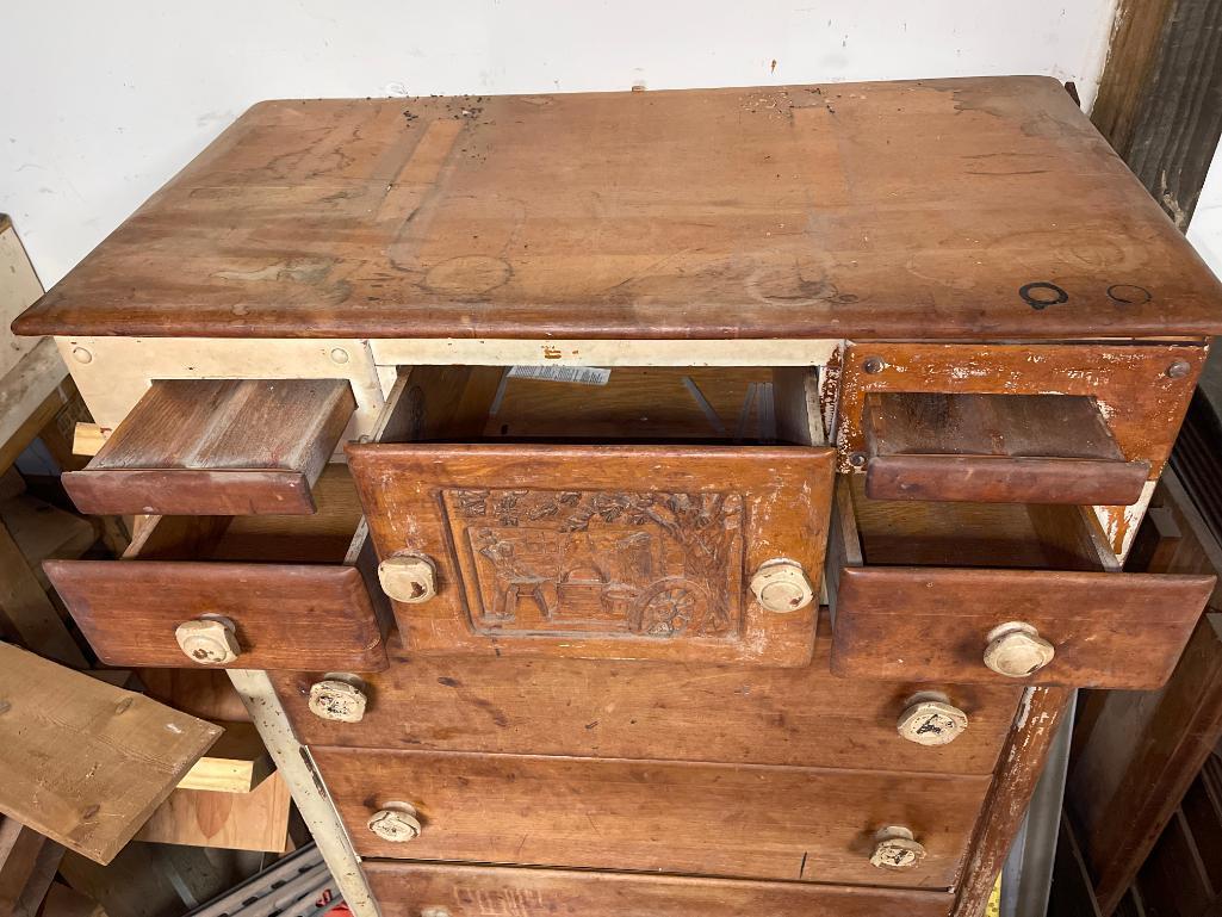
- Estimate the carved cart wheel's real width, not how big it looks in the image. (Unit: inches) Use a full sentence.
- The span of the carved cart wheel from edge to edge is 2.2in.
- how far is the open wooden drawer at x=605, y=524 from the carved cart wheel at x=674, y=608 in real life
(Unit: inches) Use a full sentence.
- The carved cart wheel at x=674, y=608 and the open wooden drawer at x=605, y=524 are 3.8in apart.
- Give the true size of the barcode label along its longest axis. (Unit: inches) Use a full sentence.
- The overall length of the barcode label works out to 3.8in.
- The carved cart wheel and the barcode label: which is further from the camera? Use a full sentence.
- Between the carved cart wheel and the barcode label, the greater distance from the camera belongs to the barcode label.
